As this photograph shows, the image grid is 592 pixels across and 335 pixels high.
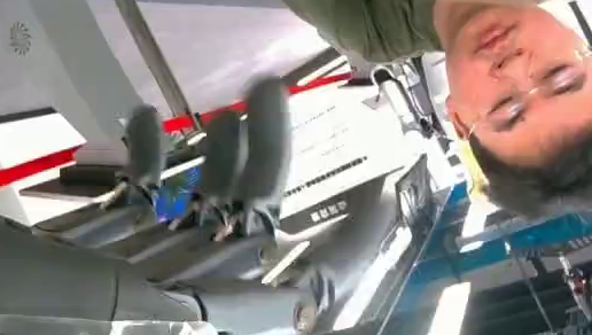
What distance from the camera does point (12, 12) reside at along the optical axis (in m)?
1.317

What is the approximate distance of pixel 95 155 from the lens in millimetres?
1309

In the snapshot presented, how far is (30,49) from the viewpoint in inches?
52.13

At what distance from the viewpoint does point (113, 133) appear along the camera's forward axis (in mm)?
1294

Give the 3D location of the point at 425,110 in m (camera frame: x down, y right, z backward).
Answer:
(-0.222, 0.499, -1.949)

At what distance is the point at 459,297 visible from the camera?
135.48 inches

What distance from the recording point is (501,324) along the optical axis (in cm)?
300.4

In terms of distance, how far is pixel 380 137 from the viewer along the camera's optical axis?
20.653 ft

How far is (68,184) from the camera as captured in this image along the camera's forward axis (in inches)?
49.48

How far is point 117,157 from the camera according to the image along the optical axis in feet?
4.197

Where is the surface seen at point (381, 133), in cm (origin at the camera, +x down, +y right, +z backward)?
(-42.9, 106.5, -629.5)
